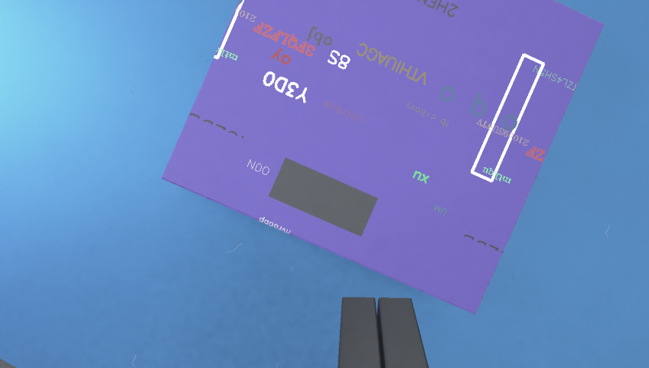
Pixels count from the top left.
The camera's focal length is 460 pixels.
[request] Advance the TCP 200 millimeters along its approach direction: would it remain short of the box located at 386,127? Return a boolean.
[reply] False
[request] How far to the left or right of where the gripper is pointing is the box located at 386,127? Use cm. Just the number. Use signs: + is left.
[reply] -1.2
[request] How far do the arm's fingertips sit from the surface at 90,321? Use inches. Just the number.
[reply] 7.0
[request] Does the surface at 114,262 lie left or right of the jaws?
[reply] left
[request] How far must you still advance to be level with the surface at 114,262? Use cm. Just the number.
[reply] 9.5
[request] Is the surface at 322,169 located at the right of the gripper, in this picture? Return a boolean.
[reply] False
